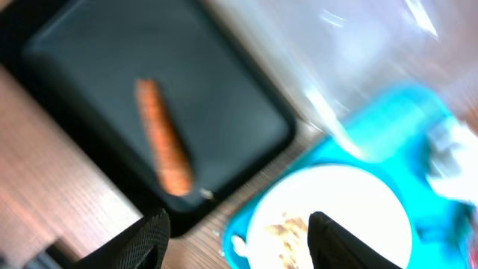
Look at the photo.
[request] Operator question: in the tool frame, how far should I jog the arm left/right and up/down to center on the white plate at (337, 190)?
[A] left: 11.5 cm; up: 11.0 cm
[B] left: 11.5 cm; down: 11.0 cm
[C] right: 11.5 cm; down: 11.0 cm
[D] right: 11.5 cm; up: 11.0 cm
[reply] [C]
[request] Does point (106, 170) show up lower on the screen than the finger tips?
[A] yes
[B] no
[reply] [B]
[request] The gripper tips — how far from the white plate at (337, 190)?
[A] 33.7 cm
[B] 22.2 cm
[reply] [B]
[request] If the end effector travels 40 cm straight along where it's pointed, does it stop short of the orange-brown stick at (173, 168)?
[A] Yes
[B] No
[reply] [B]
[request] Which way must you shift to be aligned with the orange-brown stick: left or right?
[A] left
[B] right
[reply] [A]
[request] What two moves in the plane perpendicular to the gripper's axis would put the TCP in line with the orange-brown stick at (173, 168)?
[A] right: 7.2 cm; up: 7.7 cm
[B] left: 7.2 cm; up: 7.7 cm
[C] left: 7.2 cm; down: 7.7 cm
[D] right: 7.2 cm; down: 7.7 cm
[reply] [C]
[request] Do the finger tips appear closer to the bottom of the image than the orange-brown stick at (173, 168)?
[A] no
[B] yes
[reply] [B]
